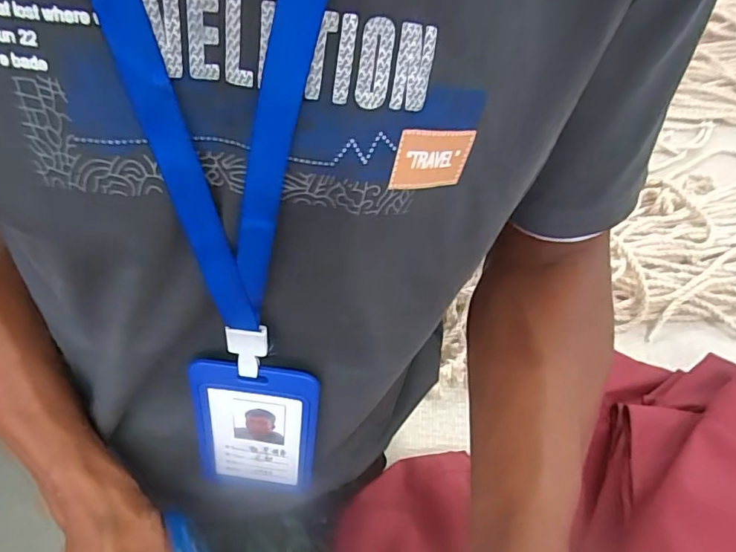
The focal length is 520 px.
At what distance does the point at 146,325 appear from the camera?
0.741 ft

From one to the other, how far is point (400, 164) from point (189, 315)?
0.368 feet

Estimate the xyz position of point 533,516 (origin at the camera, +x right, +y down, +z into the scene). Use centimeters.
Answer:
(7.6, 11.2, 24.1)

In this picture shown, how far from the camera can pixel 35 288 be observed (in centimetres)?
28.4

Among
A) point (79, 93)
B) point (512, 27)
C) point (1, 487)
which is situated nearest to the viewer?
point (79, 93)

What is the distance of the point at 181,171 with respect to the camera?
0.594ft

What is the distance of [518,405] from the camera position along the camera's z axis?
11.23 inches

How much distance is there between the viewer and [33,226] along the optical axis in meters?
0.199

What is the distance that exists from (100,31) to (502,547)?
0.838 feet

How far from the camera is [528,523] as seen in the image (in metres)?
0.239

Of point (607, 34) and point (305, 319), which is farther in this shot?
point (305, 319)

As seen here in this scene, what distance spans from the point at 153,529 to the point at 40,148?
0.208 meters

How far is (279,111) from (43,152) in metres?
0.080

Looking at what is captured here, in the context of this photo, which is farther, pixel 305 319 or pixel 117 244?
pixel 305 319

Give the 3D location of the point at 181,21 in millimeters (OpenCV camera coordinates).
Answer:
(-55, -75, 155)

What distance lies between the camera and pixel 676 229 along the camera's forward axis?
2.147 ft

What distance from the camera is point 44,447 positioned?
0.271m

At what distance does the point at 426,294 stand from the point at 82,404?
0.220 metres

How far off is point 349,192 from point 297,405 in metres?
0.132

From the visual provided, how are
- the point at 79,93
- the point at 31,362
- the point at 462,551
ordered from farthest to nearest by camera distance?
1. the point at 462,551
2. the point at 31,362
3. the point at 79,93

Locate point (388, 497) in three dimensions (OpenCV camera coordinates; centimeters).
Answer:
(1.6, 18.3, 42.1)

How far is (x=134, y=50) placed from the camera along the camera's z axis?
0.508ft

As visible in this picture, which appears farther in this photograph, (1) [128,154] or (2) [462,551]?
(2) [462,551]
